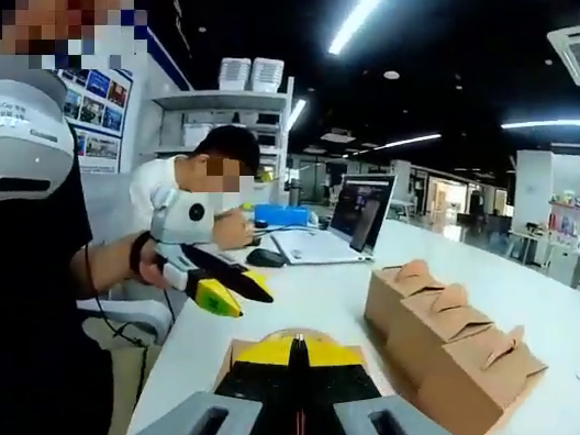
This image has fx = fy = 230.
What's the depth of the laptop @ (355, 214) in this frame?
759 mm
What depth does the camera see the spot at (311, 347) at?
93 mm
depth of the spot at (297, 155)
5773 mm
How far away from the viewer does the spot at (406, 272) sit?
295 mm
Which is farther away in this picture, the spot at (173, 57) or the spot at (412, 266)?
the spot at (173, 57)
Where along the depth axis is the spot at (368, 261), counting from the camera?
631 mm
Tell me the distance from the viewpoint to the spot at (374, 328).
308 mm
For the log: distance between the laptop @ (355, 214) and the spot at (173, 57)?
3081 mm
